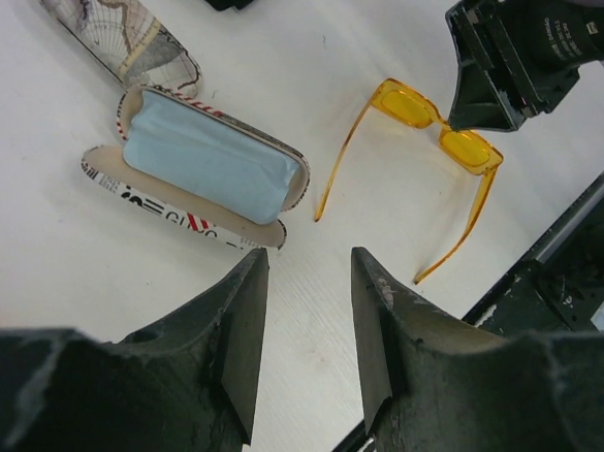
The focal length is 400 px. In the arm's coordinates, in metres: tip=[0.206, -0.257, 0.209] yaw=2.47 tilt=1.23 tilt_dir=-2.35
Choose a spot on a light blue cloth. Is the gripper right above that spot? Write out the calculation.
Light blue cloth: at (178, 144)
Spot straight below the gripper: (240, 304)
Error right in the picture ≈ -0.059 m
Error up in the picture ≈ 0.119 m
Picture right, in the arm's axes = (cos(yaw), sin(yaw)) = (cos(2.47), sin(2.47)) = (-0.783, 0.622)
Picture up, in the arm's axes = (-sin(yaw), cos(yaw)) = (-0.622, -0.783)
Move = error right · picture right + error up · picture up = -0.059 · (-0.783, 0.622) + 0.119 · (-0.622, -0.783) = (-0.028, -0.130) m
New position = tip + move = (0.206, -0.257) + (-0.028, -0.130) = (0.178, -0.387) m
Distance to move = √((-0.028)² + (-0.130)²) = 0.133 m
Lined up (within 0.02 m)? 0.133 ≥ 0.02, so no
